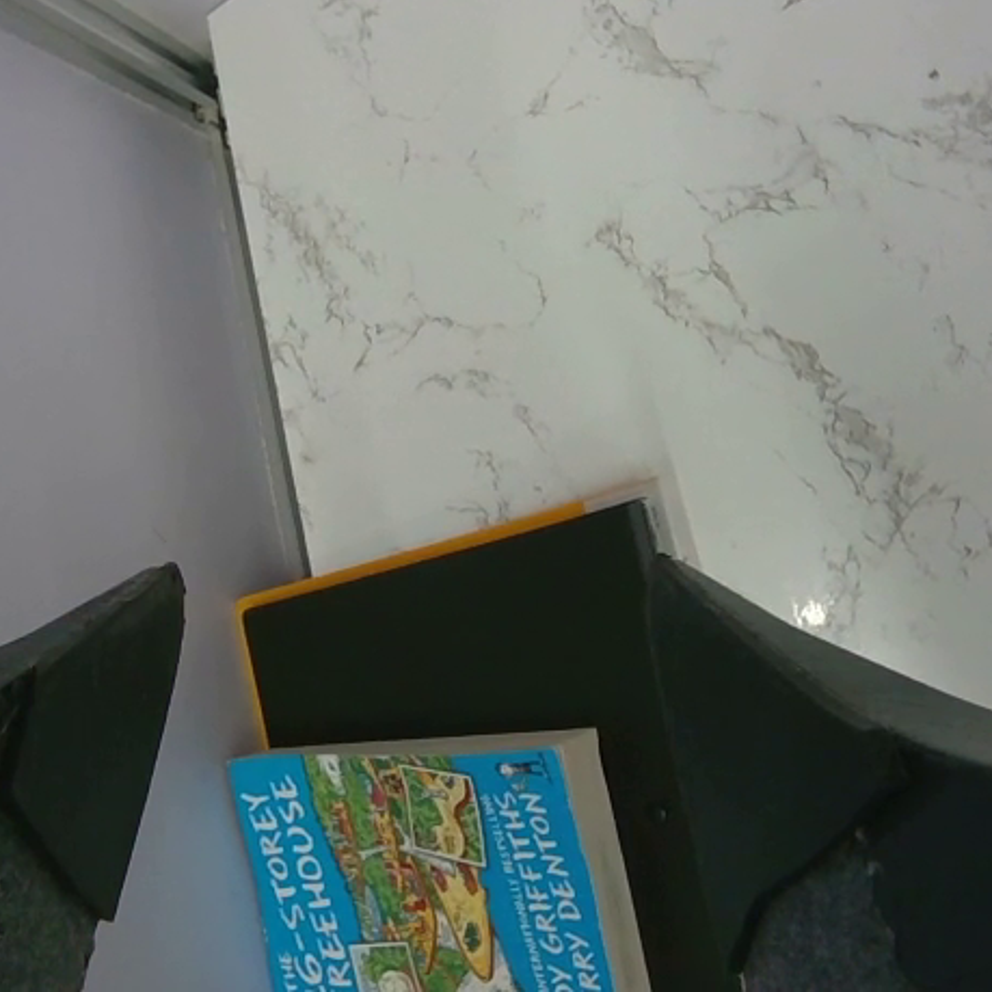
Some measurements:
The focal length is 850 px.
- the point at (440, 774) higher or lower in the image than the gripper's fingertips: lower
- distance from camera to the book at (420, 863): 0.355 m
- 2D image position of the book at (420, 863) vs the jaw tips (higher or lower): lower
